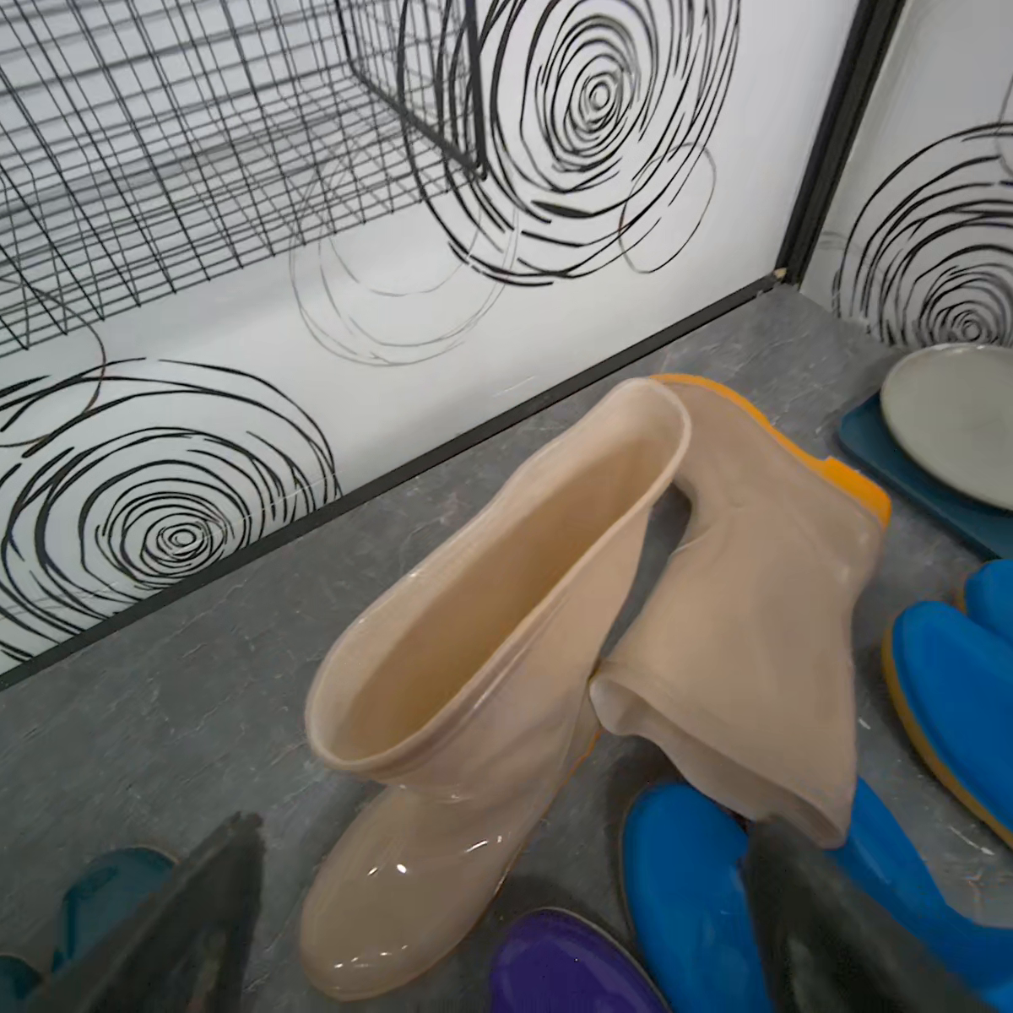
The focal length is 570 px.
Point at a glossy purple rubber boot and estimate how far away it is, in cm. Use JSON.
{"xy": [560, 968], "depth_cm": 30.3}
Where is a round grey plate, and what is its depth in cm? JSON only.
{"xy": [999, 424], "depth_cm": 53.2}
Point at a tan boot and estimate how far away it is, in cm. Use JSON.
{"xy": [448, 708], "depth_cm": 16.0}
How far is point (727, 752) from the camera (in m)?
0.313
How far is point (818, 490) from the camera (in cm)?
44.0
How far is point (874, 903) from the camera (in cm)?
7.2
